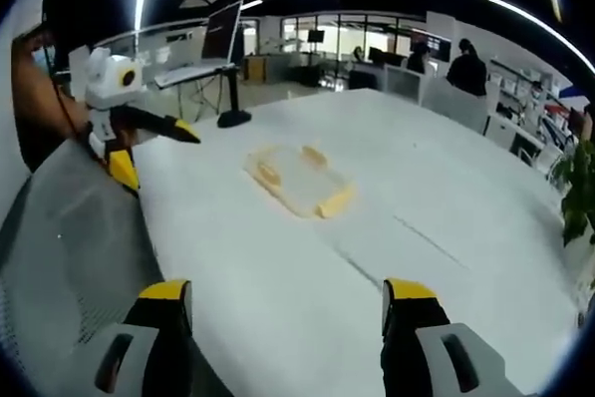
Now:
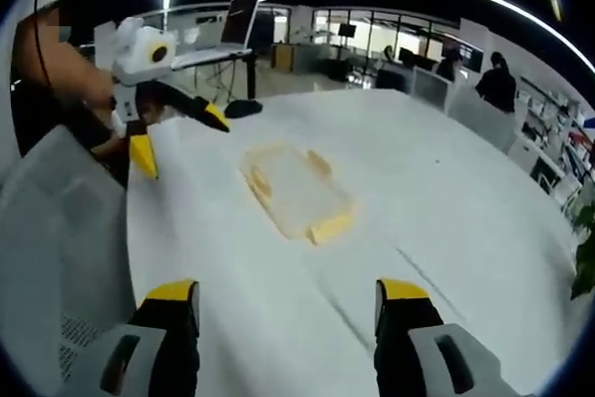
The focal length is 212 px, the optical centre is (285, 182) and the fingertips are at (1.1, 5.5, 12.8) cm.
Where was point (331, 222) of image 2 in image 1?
[334, 199]
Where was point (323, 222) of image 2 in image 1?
[327, 200]
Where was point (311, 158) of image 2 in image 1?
[306, 152]
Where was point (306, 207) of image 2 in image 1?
[310, 191]
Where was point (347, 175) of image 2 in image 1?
[341, 162]
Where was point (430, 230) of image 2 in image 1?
[421, 202]
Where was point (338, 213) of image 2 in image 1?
[338, 193]
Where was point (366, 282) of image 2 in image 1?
[374, 244]
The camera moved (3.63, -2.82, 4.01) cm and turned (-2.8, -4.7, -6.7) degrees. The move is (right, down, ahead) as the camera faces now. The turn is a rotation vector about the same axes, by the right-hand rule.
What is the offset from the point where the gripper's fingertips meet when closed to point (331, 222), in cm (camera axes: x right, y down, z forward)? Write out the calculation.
Same point in image 1: (334, 199)
Lens distortion: small
Without the rotation = (334, 199) rotated by (2.8, 4.7, 6.7) degrees = (351, 196)
Shift in y = 196 − 222 = -26 px
Pixels from centre = 196 − 182 = 14 px
Depth = (focal length × move down − pixels from centre × move ahead) / shift = (212 × (-2.82) − 14 × 4.01) / (-26) = (-597.84 − 56.14) / (-26) = -653.98 / (-26) = 25.2 cm
Right of the camera ≈ 5.6 cm
Down from the camera ≈ 4.9 cm
From the fingertips = (right, down, depth) − fingertips = (5.6, 4.9, 25.2) − (1.1, 5.5, 12.8) = (4.5, -0.6, 12.4) cm
Would closing now pinch that exact spot? no
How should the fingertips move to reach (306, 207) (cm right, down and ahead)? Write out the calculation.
Same point in image 1: (310, 191)
Lens distortion: small
Without the rotation = (310, 191) rotated by (2.8, 4.7, 6.7) degrees = (327, 185)
Shift in y = 185 − 207 = -22 px
Pixels from centre = 185 − 182 = 3 px
Depth = (focal length × move down − pixels from centre × move ahead) / shift = (212 × (-2.82) − 3 × 4.01) / (-22) = (-597.84 − 12.03) / (-22) = -609.87 / (-22) = 27.7 cm
Right of the camera = (x − centre x) × depth / focal length = (306 − 285) × 27.7 / 212 = 2.7 cm
Down from the camera = (y − centre y) × depth / focal length = (207 − 182) × 27.7 / 212 = 3.3 cm
From the fingertips = (right, down, depth) − fingertips = (2.7, 3.3, 27.7) − (1.1, 5.5, 12.8) = (1.6, -2.2, 14.9) cm
Would closing now pinch that exact spot? no
